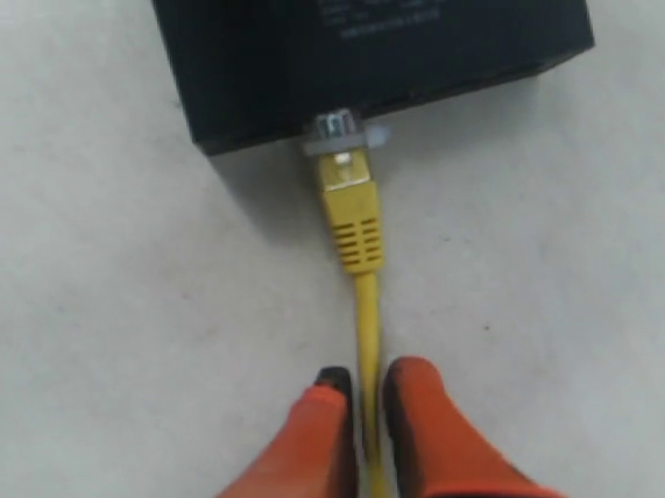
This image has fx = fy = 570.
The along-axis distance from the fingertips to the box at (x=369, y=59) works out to 0.01 metres.
